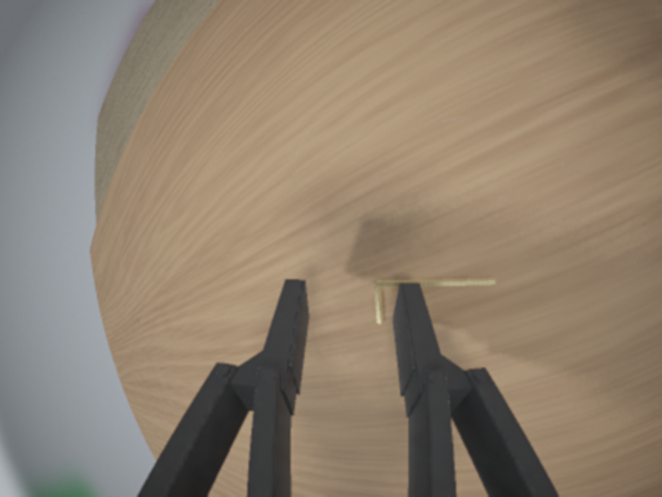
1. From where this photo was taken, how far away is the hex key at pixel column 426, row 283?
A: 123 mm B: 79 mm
A
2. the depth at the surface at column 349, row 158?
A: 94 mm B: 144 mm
B
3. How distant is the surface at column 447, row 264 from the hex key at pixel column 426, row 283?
12 mm
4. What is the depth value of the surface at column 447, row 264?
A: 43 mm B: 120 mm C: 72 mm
B
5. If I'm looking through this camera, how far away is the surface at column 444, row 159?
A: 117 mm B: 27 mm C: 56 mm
A
